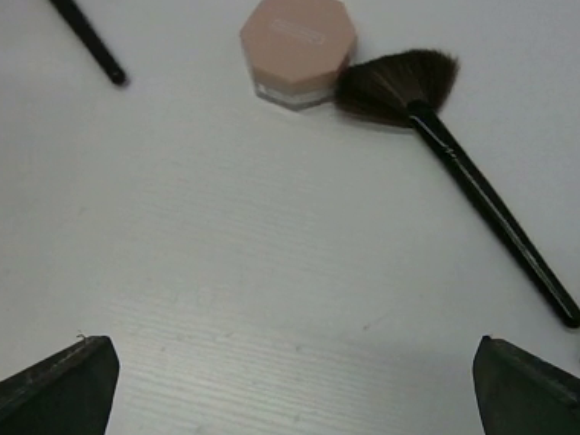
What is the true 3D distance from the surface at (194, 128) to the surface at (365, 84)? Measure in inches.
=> 4.0 inches
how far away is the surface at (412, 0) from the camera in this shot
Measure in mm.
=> 389 millimetres
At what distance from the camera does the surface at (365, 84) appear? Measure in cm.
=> 34.3 centimetres
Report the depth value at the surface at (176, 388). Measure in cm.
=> 29.7 centimetres
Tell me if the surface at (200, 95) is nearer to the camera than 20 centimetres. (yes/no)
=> no
